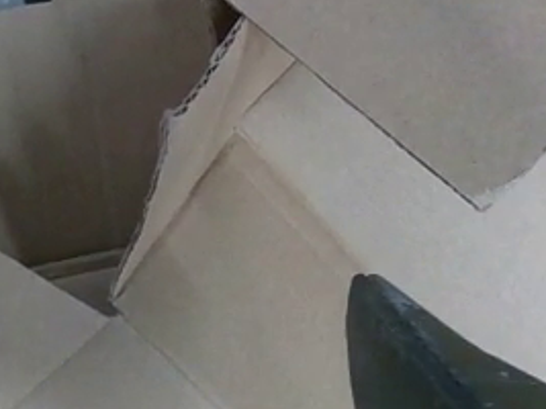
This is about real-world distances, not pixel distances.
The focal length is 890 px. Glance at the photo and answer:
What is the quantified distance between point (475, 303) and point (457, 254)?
15mm

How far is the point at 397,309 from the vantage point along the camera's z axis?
0.129 meters

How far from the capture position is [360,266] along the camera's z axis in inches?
9.08

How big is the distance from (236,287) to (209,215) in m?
0.019

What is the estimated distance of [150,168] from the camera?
0.209 meters

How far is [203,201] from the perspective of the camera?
216 mm

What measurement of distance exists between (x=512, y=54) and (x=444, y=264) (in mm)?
91

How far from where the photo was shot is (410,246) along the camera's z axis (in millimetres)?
235

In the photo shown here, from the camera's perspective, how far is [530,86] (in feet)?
0.515

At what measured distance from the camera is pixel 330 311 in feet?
0.752

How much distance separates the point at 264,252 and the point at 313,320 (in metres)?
0.022

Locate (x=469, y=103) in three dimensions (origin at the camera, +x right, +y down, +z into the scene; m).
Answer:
(0.033, -0.017, 0.155)

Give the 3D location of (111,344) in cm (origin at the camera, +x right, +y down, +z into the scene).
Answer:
(-3.9, 3.4, 21.0)

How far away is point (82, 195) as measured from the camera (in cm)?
20.5

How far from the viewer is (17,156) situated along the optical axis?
0.198 metres

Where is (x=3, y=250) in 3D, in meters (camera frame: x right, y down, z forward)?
(-0.063, 0.011, 0.200)
